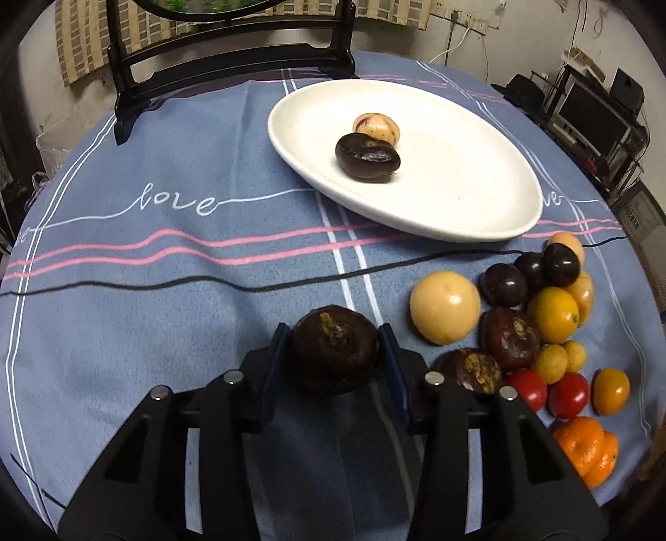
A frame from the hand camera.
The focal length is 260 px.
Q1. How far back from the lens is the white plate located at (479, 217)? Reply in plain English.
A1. The camera depth at the white plate located at (479, 217) is 6.9 inches.

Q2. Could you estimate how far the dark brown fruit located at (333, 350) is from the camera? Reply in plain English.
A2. Seen from the camera, the dark brown fruit located at (333, 350) lies at a depth of 3.9 inches.

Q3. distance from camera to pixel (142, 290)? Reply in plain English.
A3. From the look of it, pixel (142, 290) is 4.8 inches from the camera.

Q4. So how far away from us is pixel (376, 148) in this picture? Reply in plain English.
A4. In this image, the depth of pixel (376, 148) is roughly 6.6 inches.

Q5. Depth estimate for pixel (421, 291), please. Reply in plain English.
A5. Pixel (421, 291) lies at roughly 4.8 inches from the camera.

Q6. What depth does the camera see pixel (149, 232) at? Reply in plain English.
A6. In this image, the depth of pixel (149, 232) is roughly 5.5 inches.

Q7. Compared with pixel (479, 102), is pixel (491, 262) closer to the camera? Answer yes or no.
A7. Yes.

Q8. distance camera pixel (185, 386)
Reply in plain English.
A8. In this image, the depth of pixel (185, 386) is roughly 3.9 inches.

